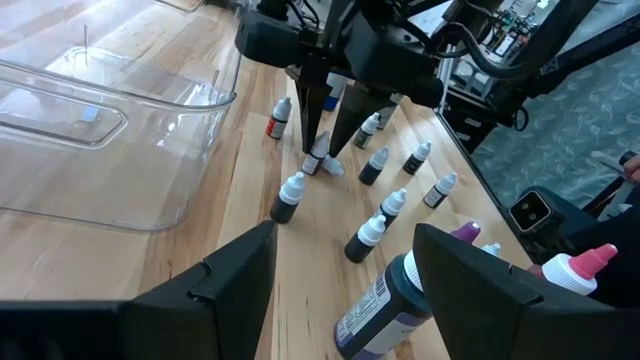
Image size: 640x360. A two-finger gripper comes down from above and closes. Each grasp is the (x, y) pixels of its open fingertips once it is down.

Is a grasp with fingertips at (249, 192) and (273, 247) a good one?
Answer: No

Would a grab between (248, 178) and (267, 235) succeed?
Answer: No

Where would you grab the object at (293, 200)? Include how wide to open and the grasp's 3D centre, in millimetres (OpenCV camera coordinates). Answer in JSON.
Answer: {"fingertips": [[263, 194], [308, 215]], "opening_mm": 40, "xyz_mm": [-30, 18, 264]}

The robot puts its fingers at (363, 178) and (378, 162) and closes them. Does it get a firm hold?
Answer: Yes

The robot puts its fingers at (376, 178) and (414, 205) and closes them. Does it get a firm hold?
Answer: No

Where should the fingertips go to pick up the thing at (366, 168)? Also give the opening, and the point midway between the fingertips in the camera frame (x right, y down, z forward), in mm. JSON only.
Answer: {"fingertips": [[354, 157], [390, 183]], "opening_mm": 49, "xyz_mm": [54, -14, 357]}

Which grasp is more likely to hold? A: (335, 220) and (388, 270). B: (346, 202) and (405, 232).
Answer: A

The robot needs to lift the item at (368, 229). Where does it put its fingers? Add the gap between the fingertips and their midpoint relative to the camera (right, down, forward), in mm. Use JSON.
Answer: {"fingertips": [[329, 225], [395, 263]], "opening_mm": 62, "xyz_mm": [32, 50, 265]}

